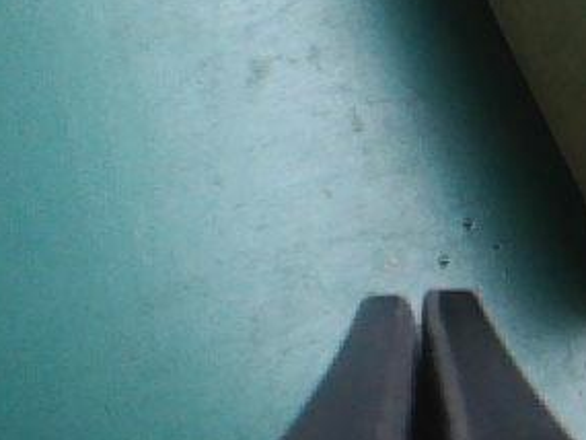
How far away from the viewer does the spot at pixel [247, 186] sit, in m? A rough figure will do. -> 0.30 m
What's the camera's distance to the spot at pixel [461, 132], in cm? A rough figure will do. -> 31 cm
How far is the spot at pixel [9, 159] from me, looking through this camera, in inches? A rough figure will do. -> 12 in
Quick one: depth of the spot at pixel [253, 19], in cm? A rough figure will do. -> 31 cm
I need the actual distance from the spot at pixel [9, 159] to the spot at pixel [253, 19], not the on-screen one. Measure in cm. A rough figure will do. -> 8 cm
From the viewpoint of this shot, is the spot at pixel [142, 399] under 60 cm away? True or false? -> True
